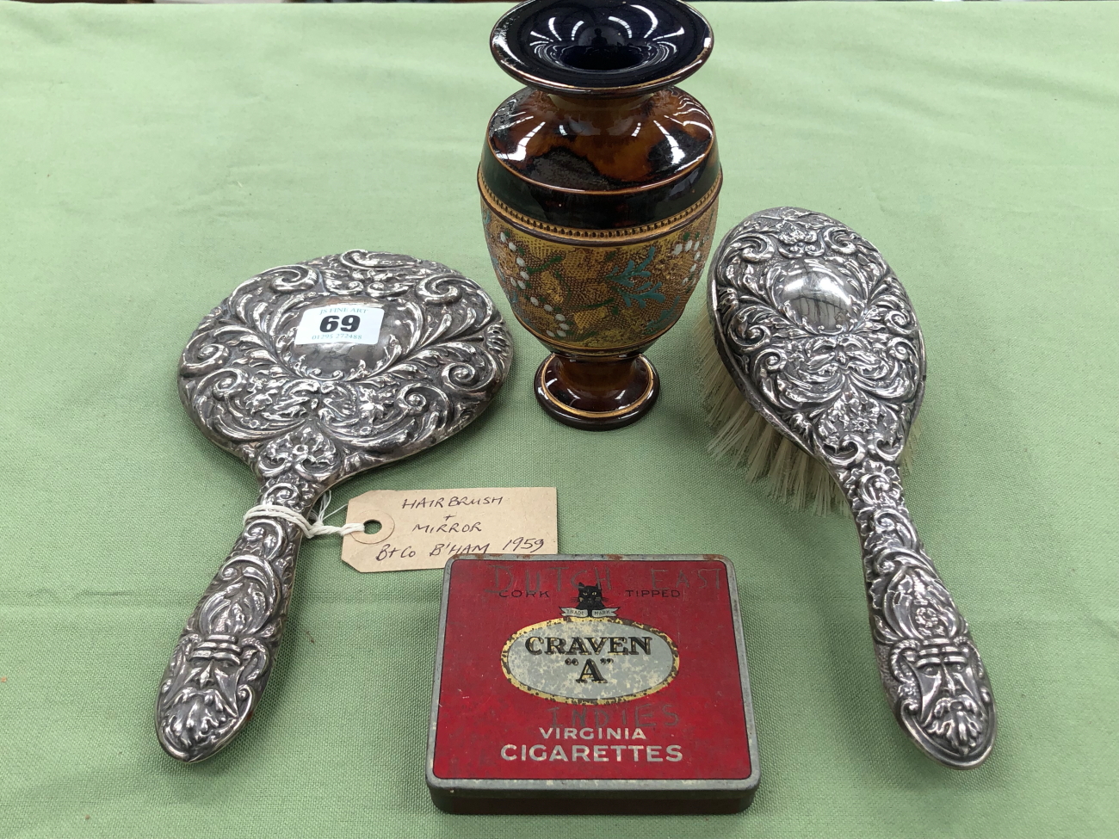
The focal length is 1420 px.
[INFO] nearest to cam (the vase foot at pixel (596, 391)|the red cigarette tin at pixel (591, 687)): red cigarette tin
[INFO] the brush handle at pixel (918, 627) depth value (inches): 15.4
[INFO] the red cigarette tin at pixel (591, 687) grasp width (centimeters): 8.7
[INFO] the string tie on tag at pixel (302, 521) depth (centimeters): 43.6
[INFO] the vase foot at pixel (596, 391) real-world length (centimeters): 4.3
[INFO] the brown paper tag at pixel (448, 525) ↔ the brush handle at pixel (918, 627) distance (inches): 5.9
